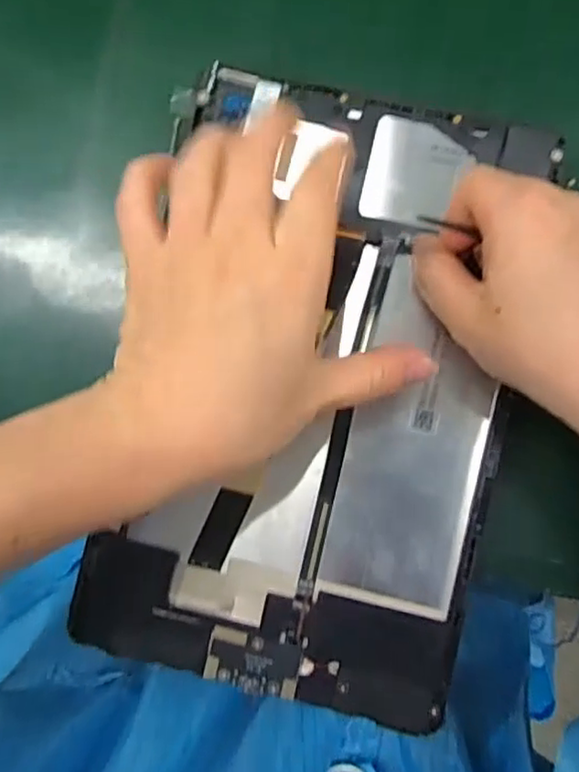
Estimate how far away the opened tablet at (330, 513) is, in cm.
25.8
